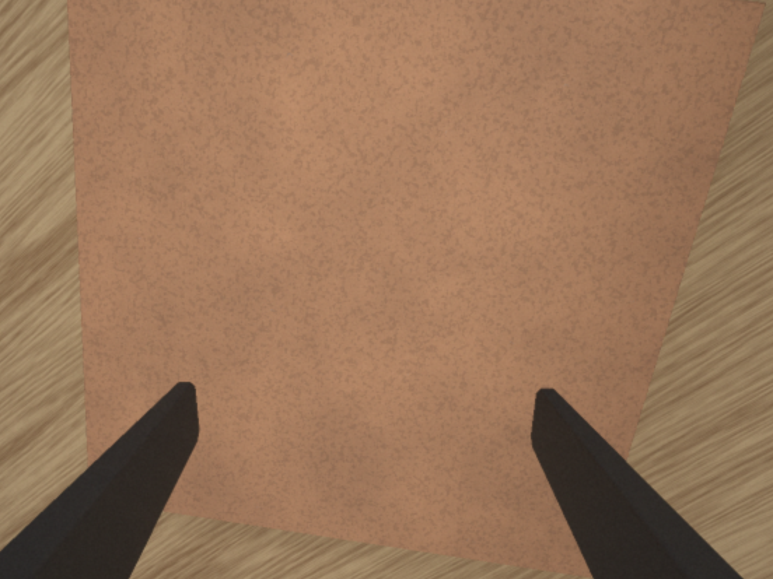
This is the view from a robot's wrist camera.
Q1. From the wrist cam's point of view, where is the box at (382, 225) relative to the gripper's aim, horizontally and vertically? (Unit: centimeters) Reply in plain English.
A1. Just 0.6 centimeters to the right and 2.4 centimeters up.

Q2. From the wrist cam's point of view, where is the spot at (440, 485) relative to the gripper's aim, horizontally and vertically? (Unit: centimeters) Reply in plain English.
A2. Just 3.3 centimeters to the right and 9.3 centimeters down.

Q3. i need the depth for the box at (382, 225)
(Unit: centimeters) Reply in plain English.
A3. 18.3 centimeters from the camera.

